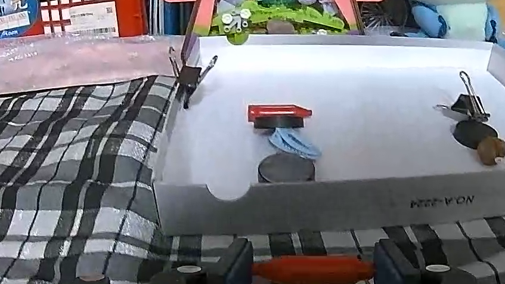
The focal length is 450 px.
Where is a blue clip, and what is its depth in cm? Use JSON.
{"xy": [294, 142], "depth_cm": 27.7}
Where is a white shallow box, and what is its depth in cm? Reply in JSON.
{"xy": [379, 199], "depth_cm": 22.0}
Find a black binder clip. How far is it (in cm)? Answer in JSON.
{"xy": [468, 107], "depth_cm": 32.8}
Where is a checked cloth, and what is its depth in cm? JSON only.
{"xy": [21, 172], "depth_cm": 24.6}
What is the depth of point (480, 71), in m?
0.433
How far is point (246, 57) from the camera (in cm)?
40.0
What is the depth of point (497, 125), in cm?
33.9
